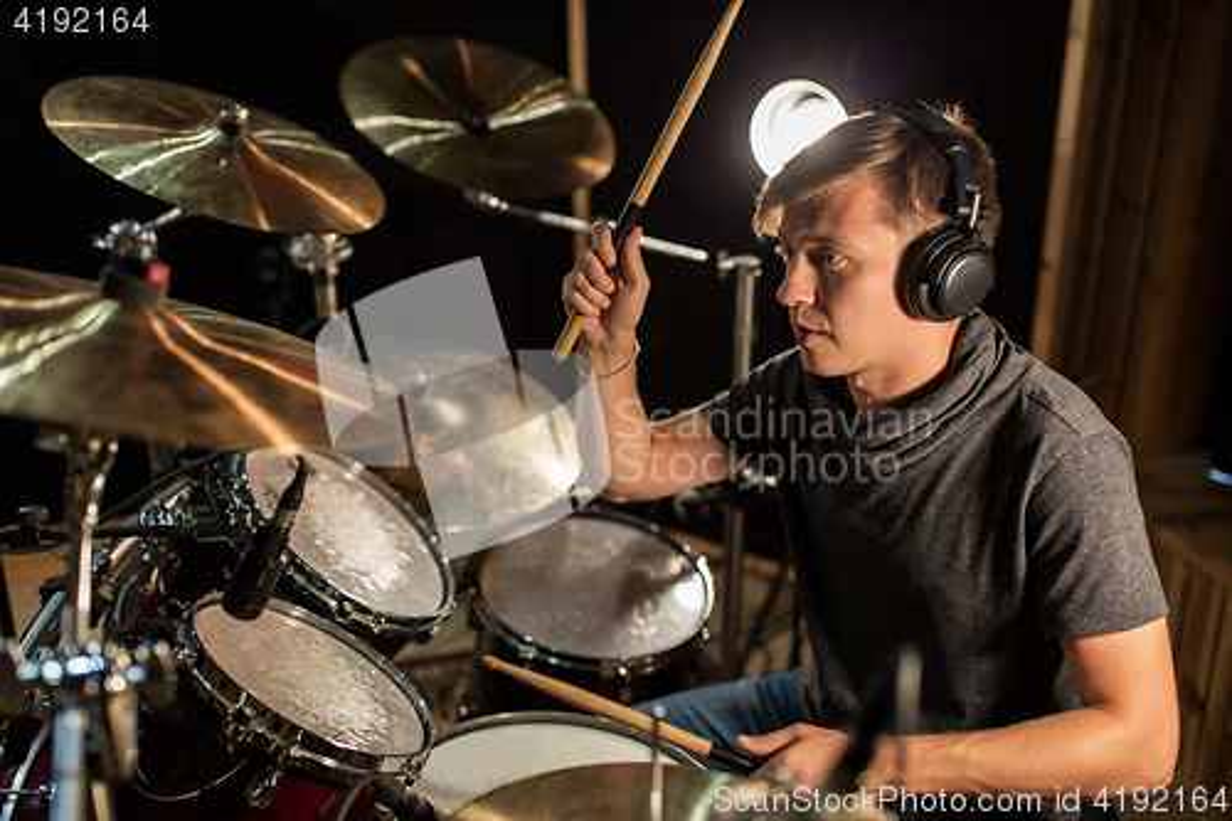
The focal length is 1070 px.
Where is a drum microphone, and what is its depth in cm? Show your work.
Position in the image: (264, 555)
Opposite edges: (235, 617), (306, 462)
Apparent size = sqrt((306 - 235)^2 + (617 - 462)^2) = 170 px
Actual size ≈ 17.5 cm
Distance from the camera = focal length * actual size / apparent size = 1070 * 17.5 / 170 = 110.1 cm
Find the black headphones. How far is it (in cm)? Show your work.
Position in the image: (954, 245)
Opposite edges: (942, 117), (949, 319)
Apparent size = sqrt((949 - 942)^2 + (319 - 117)^2) = 202 px
Actual size ≈ 22.8 cm
Distance from the camera = focal length * actual size / apparent size = 1070 * 22.8 / 202 = 120.8 cm
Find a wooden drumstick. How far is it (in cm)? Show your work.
Position in the image: (624, 716)
Opposite edges: (484, 659), (757, 767)
Apparent size = sqrt((757 - 484)^2 + (767 - 659)^2) = 294 px
Actual size ≈ 30.4 cm
Distance from the camera = focal length * actual size / apparent size = 1070 * 30.4 / 294 = 110.6 cm
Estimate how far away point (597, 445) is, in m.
1.55
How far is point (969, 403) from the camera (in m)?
1.26
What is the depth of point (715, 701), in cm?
153.9
